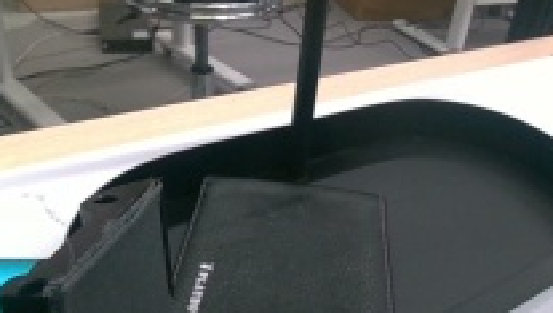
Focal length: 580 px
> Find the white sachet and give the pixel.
I can't see the white sachet here.
> Give the pixel coordinates of a thin black post.
(316, 20)
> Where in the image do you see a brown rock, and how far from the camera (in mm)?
I don't see any brown rock in this image.
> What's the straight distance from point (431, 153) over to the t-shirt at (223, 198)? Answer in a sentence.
I can't spot any t-shirt.
> Find the wallet. Give the pixel, then the depth in mm.
(287, 271), 258 millimeters
> Hey, which is nearer the camera, the tray at (532, 175) or point (44, 65)? Answer in a sentence.
In the depth comparison of the tray at (532, 175) and point (44, 65), the closer one is the tray at (532, 175).
